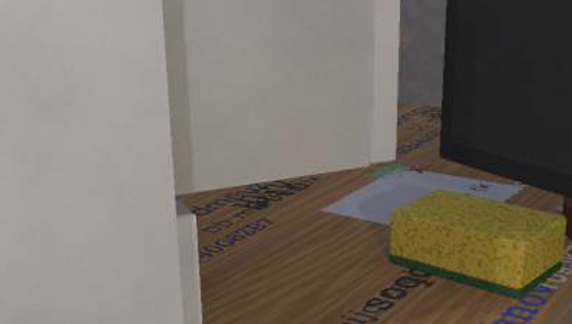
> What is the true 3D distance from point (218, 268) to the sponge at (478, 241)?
Looks like 17.9 centimeters.
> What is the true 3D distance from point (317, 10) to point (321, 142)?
Looks like 5.6 centimeters.
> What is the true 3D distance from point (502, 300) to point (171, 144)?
Looks like 29.8 centimeters.
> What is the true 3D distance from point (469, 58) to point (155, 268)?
Looks like 21.9 centimeters.
